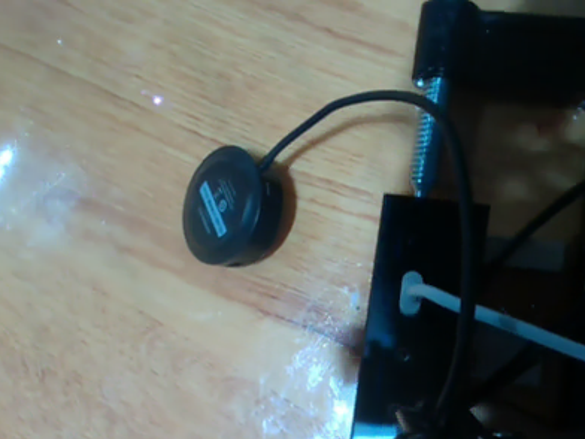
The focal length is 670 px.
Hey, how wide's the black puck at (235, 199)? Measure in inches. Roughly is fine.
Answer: About 2 in across.
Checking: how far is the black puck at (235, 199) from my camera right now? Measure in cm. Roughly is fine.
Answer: Depth: 33 cm.
